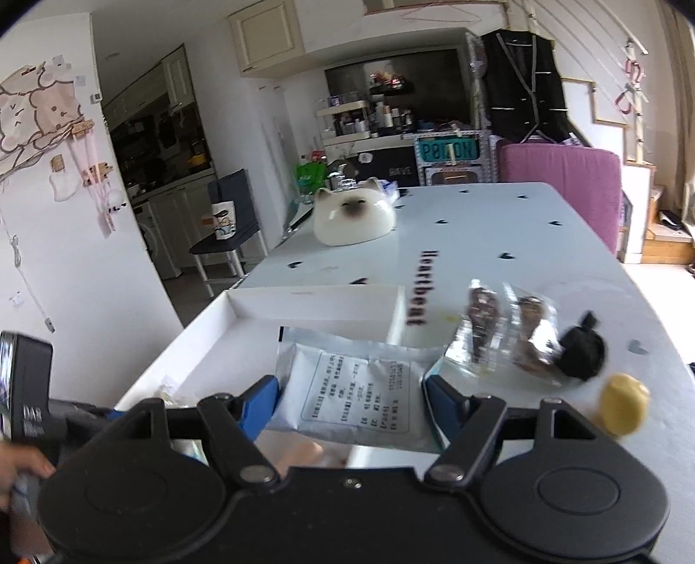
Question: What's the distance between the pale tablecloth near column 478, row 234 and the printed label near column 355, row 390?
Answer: 0.55m

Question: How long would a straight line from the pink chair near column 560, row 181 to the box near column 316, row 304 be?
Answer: 1.64m

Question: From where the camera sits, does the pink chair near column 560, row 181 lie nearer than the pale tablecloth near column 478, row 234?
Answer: No

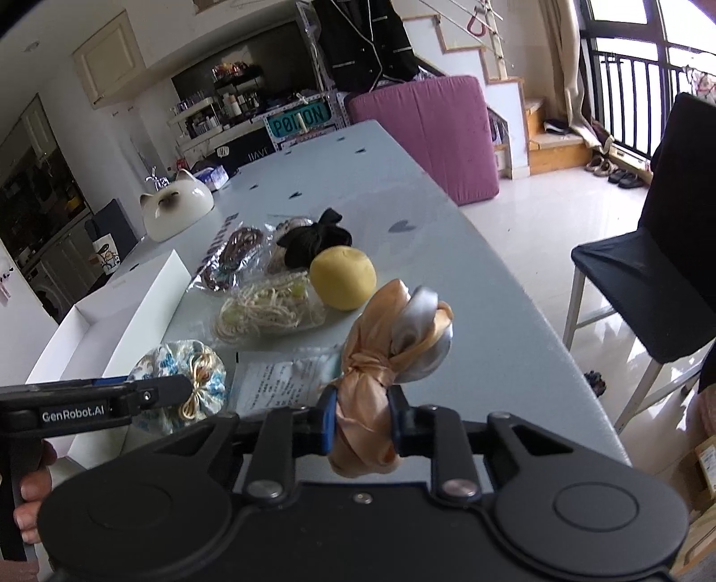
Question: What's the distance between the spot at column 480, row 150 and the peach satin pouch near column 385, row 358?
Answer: 1.91m

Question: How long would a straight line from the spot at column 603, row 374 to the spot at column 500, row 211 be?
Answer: 1.16m

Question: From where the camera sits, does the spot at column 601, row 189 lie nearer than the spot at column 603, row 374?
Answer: No

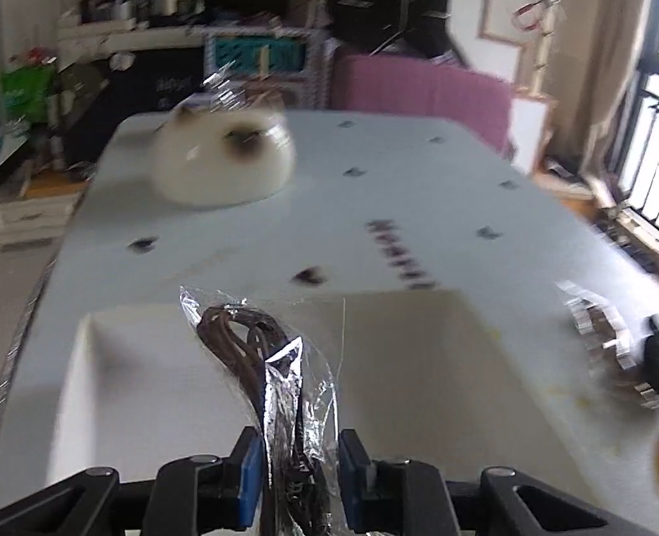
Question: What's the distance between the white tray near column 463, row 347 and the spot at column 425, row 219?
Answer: 0.26m

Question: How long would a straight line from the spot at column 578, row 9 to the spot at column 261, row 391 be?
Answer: 3.08m

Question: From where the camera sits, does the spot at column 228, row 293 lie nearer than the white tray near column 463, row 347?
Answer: No

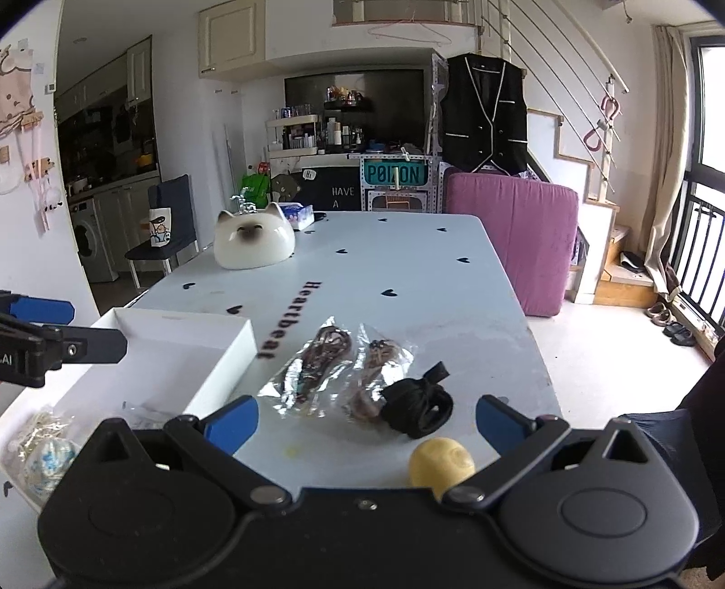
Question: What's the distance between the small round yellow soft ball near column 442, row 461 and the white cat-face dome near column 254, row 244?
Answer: 0.55m

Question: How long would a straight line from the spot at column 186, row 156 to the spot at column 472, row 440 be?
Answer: 2.35m

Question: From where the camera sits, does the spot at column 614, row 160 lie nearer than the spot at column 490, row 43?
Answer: No

